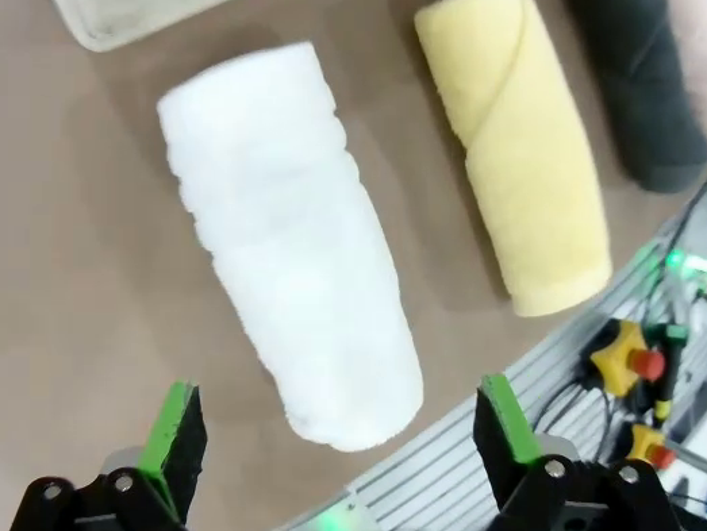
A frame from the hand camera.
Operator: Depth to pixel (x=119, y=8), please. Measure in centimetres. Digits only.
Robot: 18.8
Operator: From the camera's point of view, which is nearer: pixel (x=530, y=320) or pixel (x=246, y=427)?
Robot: pixel (x=246, y=427)
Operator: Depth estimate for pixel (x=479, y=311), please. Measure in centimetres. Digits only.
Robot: 35.1
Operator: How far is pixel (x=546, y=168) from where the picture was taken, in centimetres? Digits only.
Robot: 27.3
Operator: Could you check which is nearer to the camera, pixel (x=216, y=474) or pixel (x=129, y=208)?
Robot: pixel (x=129, y=208)
